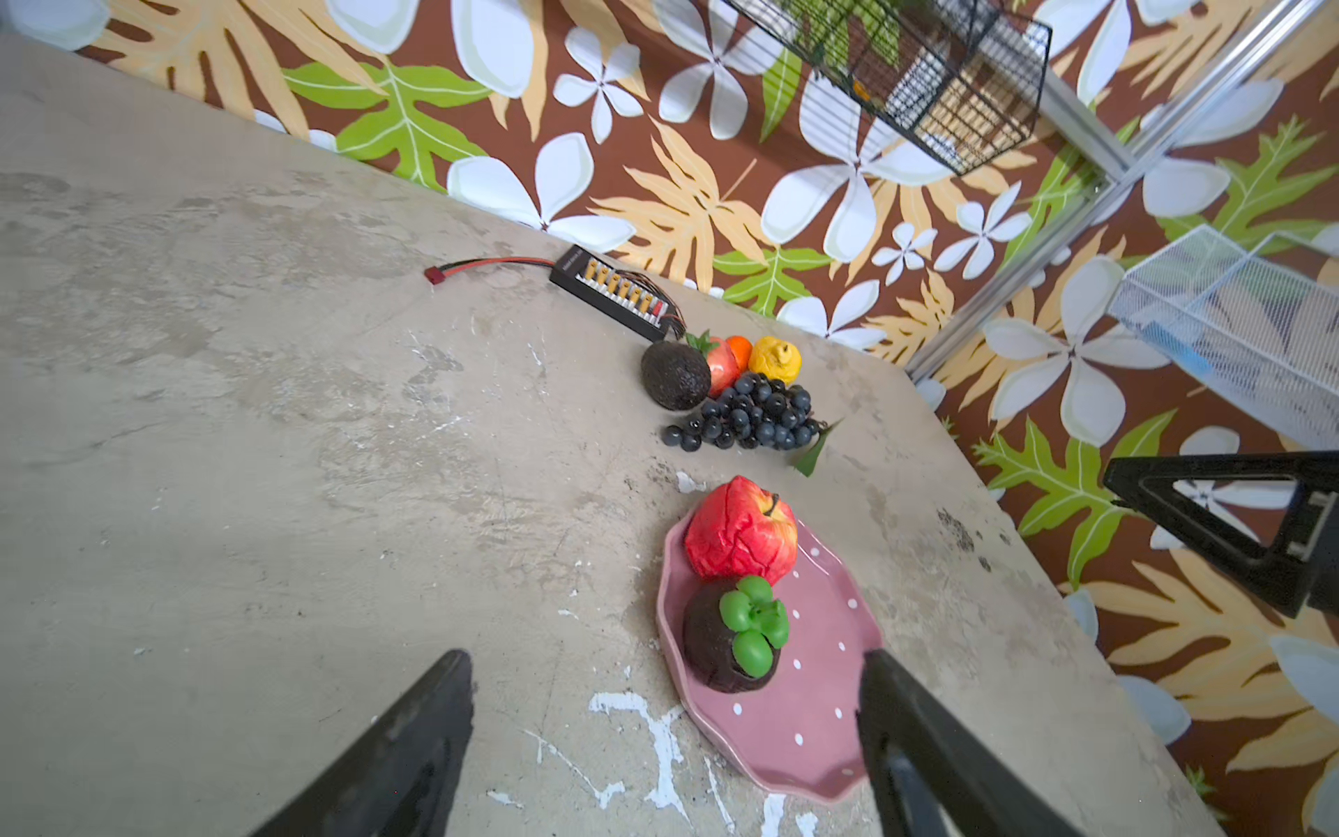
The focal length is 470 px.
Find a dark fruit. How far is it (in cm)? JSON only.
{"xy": [676, 373], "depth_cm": 42.2}
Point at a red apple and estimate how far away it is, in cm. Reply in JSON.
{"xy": [741, 538], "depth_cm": 30.0}
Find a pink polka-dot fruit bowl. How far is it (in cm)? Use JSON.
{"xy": [783, 730], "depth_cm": 29.6}
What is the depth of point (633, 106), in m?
0.527
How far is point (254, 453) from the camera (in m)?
0.262
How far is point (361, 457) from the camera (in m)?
0.289
